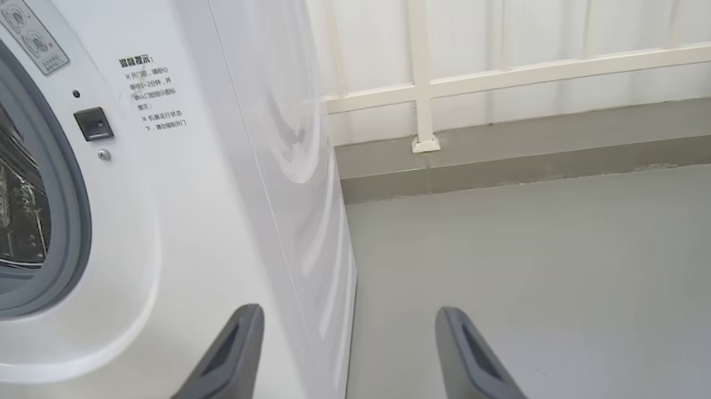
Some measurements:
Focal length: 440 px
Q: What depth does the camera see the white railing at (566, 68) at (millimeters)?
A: 1059
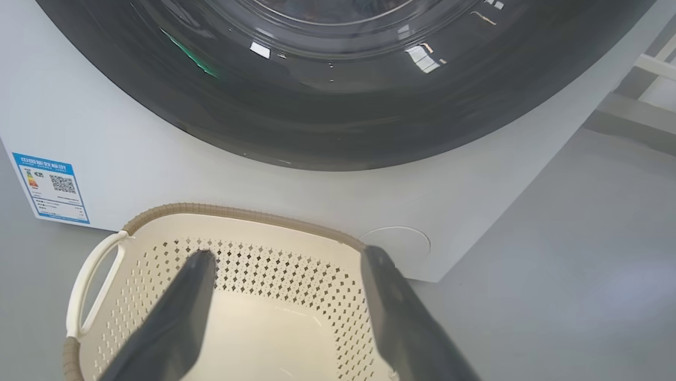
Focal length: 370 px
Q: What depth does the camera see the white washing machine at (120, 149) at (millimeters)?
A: 356
